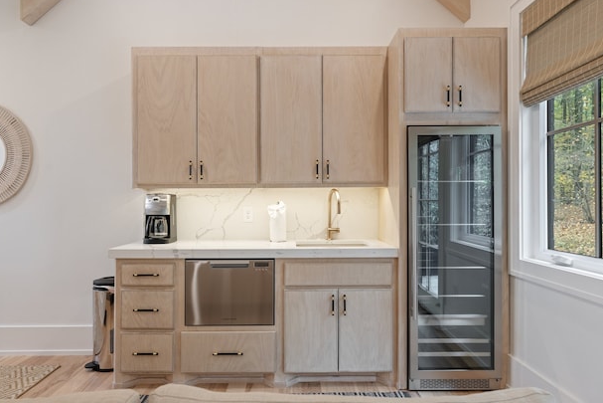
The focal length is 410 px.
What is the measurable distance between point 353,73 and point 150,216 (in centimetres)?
182

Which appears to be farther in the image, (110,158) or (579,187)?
(110,158)

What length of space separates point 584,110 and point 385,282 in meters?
1.49

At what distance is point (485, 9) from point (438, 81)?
0.84 m

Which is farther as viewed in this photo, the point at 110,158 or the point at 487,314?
the point at 110,158

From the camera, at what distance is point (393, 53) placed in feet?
9.23

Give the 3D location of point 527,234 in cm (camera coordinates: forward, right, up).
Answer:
(251, 140, -20)

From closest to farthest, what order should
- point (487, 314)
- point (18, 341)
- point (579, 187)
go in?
point (579, 187) < point (487, 314) < point (18, 341)

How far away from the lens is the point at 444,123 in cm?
269

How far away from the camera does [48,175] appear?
3410 mm

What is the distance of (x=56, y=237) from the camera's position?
3.42 m

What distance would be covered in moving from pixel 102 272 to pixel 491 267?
2.99m

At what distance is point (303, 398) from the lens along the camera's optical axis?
2.40 feet

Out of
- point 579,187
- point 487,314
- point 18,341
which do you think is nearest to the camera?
point 579,187

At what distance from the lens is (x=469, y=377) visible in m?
2.66

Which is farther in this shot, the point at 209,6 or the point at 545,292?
the point at 209,6

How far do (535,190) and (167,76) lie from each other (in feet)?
8.56

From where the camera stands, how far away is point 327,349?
8.94 feet

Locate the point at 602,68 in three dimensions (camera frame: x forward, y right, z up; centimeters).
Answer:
(179, 133, 59)

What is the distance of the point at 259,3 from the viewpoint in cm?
339

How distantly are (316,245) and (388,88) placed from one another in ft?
4.21

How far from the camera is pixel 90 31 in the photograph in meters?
3.40

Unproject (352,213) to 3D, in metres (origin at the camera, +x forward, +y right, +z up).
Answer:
(3.43, 0.42, -0.10)
